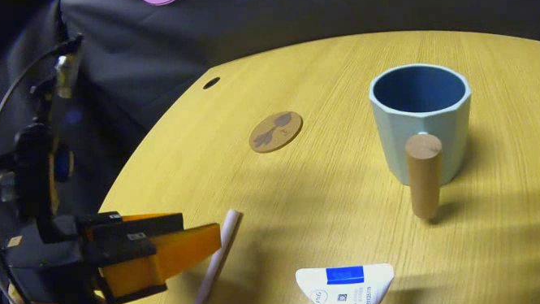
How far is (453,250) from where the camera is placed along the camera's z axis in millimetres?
169

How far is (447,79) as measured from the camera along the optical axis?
0.590 ft

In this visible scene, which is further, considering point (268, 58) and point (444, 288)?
point (268, 58)

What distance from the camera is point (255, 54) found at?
701mm

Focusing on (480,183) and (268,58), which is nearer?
(480,183)

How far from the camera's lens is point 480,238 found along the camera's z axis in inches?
6.35

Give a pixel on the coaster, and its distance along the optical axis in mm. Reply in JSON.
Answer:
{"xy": [274, 131], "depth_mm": 407}

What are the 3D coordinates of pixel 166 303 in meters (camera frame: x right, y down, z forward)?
(-0.173, 0.227, 0.300)

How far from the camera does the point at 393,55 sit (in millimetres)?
422

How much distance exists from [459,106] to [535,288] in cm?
19.3

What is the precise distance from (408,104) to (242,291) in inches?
11.21

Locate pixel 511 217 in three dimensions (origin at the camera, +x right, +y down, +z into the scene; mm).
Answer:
(219, 59, 154)

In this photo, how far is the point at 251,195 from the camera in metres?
0.34

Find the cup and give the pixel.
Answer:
(421, 116)

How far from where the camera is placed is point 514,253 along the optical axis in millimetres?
133

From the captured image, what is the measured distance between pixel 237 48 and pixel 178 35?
0.21m

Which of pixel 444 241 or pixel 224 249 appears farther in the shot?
pixel 224 249

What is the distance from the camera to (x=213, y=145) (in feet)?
1.55

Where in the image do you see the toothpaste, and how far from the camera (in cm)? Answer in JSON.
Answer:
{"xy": [344, 293], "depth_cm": 10.4}

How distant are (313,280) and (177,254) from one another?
12.5 cm
